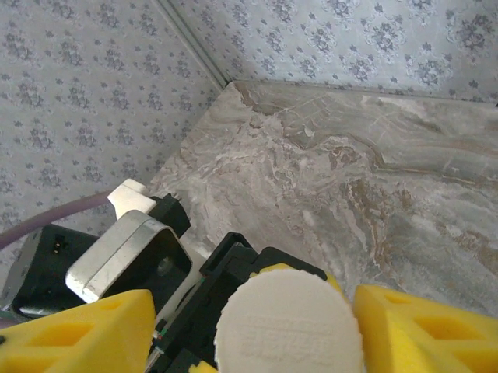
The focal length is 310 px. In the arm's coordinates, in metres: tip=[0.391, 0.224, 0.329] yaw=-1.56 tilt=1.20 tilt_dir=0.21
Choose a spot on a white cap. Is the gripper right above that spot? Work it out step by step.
White cap: at (285, 322)
Where the gripper would land: (253, 301)
Gap right in the image: about 0.011 m
Gap up in the image: about -0.008 m
Image right, in the arm's axes = (cos(yaw), sin(yaw)) = (cos(-1.56), sin(-1.56)) = (0.011, -1.000)
Image up, in the arm's axes = (-sin(yaw), cos(yaw)) = (1.000, 0.011)
Move = gap right * image right + gap up * image up = 0.011 * (0.011, -1.000) + (-0.008) * (1.000, 0.011) = (-0.008, -0.011) m
New position = tip + move = (0.391, 0.224) + (-0.008, -0.011) = (0.383, 0.213) m
Distance to move = sqrt((-0.008)^2 + (-0.011)^2) = 0.014 m
Lined up (within 0.02 m)? 0.014 < 0.02, so yes
